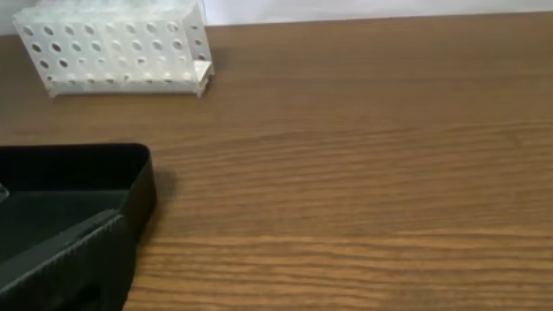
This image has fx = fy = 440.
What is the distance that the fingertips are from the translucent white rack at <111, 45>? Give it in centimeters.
43.5 cm
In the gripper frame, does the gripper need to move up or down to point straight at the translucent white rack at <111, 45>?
down
